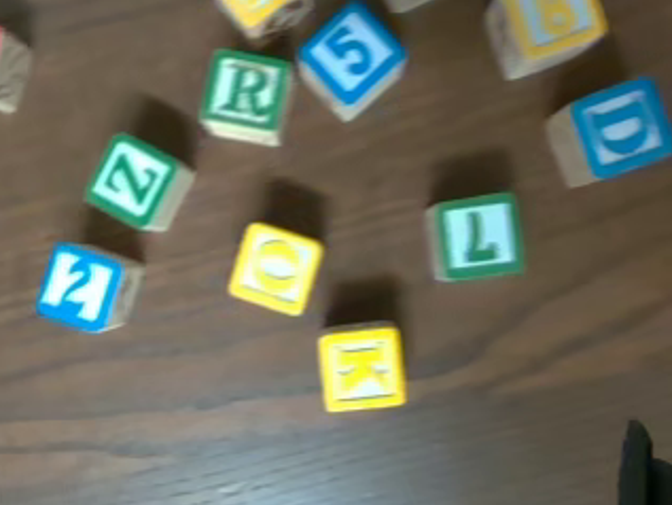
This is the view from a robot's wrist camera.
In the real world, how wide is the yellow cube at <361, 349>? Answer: Something like 3.1 cm.
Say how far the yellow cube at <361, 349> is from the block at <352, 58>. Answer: About 11.1 cm, straight-line.
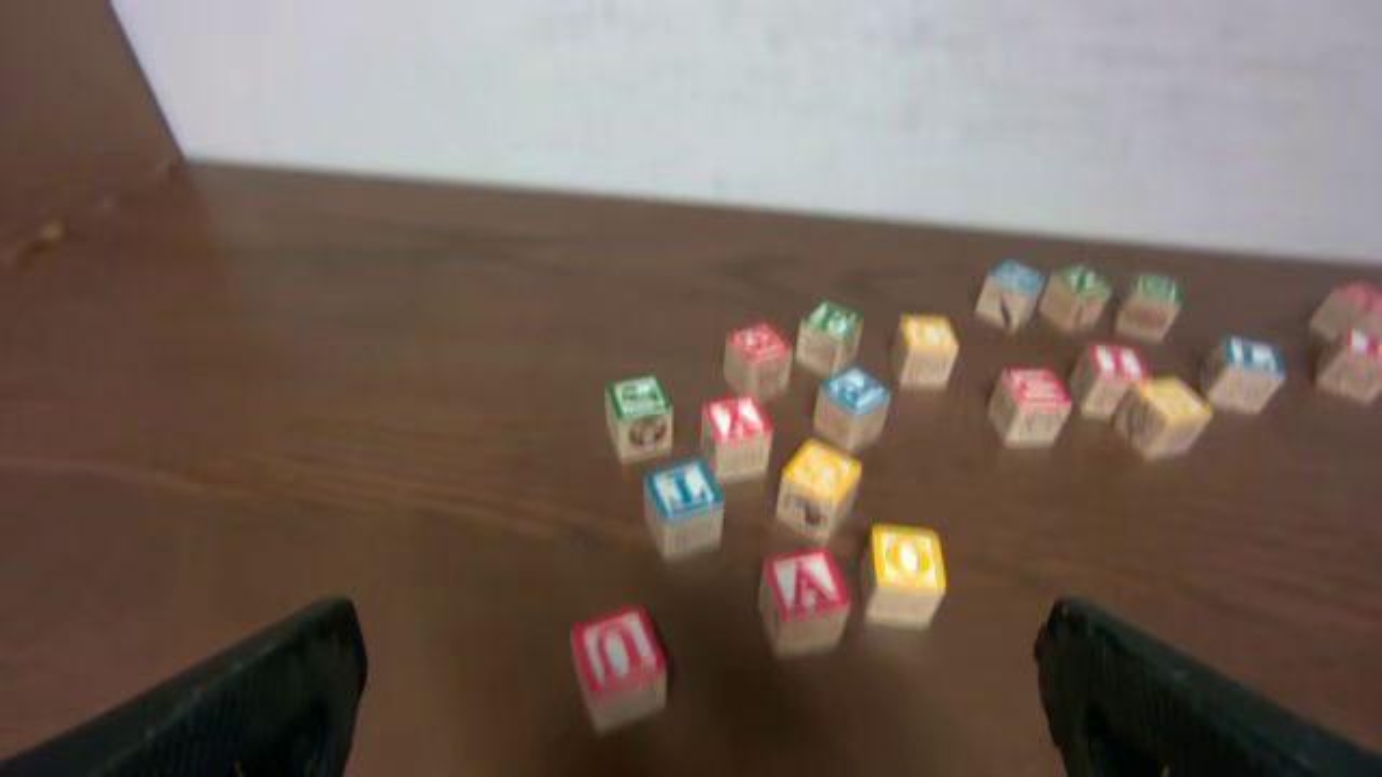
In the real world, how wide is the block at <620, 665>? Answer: Something like 3.3 cm.
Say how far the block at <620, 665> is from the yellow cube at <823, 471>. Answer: About 13.5 cm, straight-line.
